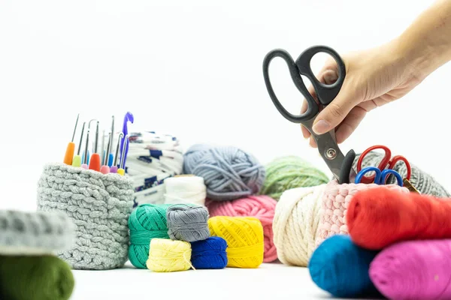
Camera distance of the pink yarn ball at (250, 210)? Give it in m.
1.046

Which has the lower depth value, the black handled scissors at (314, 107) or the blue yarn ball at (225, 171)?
black handled scissors

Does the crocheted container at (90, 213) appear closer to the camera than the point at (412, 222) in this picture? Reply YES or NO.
NO.

